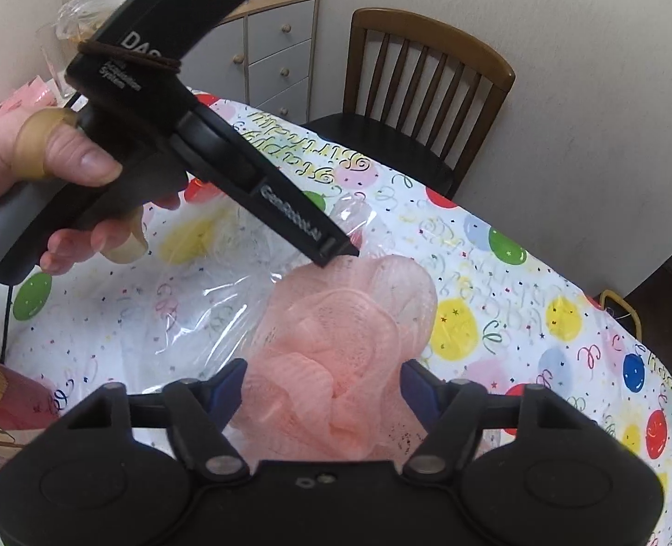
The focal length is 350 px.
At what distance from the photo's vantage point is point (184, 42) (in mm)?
112

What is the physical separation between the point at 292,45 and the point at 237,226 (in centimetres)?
75.5

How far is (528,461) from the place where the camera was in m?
0.055

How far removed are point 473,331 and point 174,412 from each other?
0.687 feet

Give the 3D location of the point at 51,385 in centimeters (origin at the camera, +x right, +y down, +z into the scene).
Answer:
(-19.7, 7.6, 16.9)

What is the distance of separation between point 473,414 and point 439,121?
2.842ft

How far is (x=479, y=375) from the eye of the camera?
0.700 feet

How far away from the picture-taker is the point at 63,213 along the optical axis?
0.119m

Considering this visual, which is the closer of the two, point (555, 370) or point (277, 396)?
point (277, 396)

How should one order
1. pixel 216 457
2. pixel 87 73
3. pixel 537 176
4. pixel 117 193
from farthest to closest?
pixel 537 176 → pixel 117 193 → pixel 87 73 → pixel 216 457

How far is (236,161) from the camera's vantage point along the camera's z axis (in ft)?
0.374

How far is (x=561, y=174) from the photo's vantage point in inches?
29.90

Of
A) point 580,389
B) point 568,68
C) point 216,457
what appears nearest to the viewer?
point 216,457

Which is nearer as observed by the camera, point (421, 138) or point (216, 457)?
point (216, 457)

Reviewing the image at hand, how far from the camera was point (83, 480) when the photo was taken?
0.042 m

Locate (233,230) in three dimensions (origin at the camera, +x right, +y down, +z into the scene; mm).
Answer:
(-78, -33, 255)

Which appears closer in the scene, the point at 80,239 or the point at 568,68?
the point at 80,239

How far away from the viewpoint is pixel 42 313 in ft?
0.641

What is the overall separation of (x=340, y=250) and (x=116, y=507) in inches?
5.05

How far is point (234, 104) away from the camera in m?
0.357

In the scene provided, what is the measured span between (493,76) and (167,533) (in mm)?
820

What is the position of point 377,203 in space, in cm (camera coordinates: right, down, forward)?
(3.5, -5.9, 28.7)

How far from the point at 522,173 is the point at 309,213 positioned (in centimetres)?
90.7
